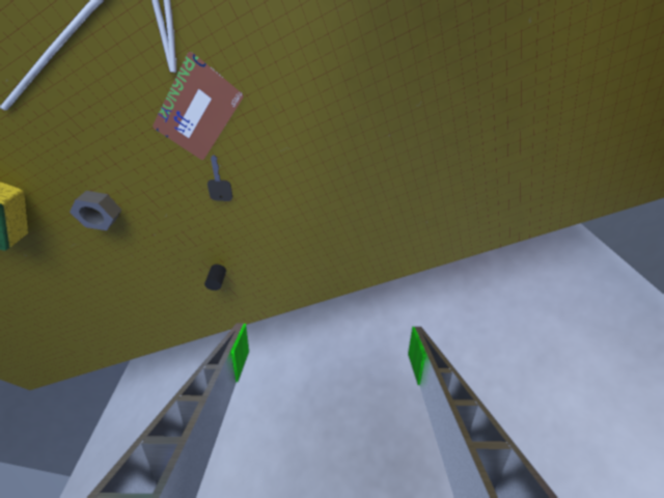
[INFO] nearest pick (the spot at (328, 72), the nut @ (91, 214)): The spot at (328, 72)
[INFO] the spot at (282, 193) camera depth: 34.6cm
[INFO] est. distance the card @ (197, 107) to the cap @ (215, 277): 21.5cm
